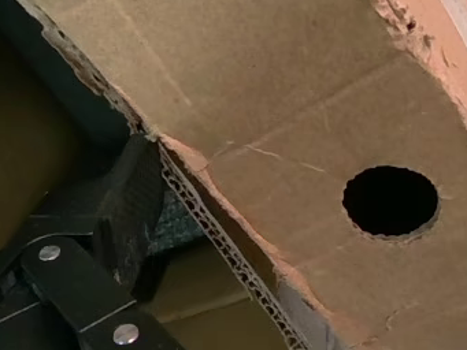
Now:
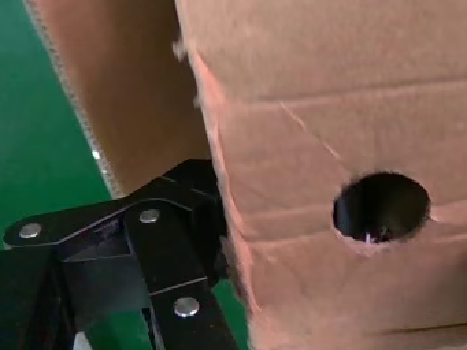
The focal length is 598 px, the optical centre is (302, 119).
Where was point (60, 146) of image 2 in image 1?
hidden
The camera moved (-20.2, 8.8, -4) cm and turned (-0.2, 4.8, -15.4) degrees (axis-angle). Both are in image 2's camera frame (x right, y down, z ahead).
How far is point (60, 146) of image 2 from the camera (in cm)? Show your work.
Same point in image 1: hidden, so can't triangulate
Estimated depth ≈ 133.6 cm
